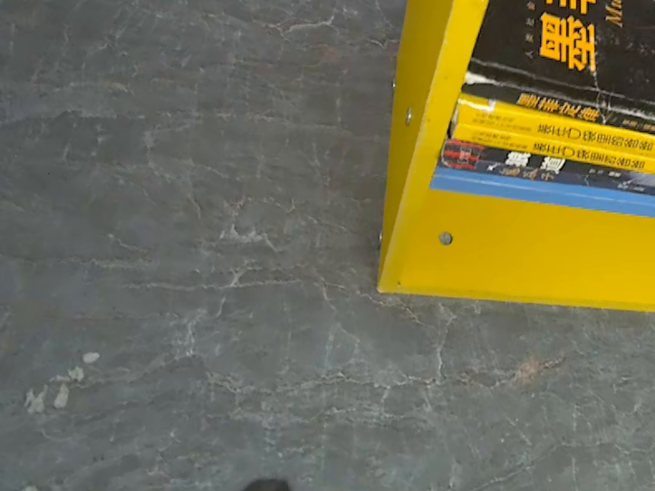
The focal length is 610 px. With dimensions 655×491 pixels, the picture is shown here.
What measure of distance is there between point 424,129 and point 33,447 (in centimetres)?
26.1

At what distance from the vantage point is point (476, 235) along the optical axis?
1.436 ft

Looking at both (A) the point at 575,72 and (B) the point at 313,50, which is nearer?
(A) the point at 575,72

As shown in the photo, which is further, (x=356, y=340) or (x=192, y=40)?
(x=192, y=40)

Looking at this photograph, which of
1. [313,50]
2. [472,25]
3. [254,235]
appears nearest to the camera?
[472,25]

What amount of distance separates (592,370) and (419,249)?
147mm

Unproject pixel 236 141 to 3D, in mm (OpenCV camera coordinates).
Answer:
(-58, -70, 477)

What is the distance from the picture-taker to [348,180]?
18.37 inches

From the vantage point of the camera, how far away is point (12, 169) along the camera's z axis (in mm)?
463

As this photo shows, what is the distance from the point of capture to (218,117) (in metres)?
0.485

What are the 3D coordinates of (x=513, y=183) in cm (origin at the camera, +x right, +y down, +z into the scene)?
(9.2, -2.8, 29.9)

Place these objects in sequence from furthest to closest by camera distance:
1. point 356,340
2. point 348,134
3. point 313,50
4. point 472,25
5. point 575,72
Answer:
point 313,50 → point 348,134 → point 356,340 → point 575,72 → point 472,25

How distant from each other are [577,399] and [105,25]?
1.384 feet

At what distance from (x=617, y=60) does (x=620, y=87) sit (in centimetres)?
1.4

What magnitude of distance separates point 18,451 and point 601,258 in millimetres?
358

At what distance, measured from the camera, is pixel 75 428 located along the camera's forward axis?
40.1 cm

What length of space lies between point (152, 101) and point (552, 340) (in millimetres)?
321

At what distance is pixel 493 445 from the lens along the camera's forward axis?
393mm

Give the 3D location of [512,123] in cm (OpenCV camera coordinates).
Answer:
(7.9, -5.0, 25.9)

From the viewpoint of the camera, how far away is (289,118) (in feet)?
1.595

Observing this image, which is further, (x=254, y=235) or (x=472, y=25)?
(x=254, y=235)

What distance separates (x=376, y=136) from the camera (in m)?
0.484

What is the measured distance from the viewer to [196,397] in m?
0.407
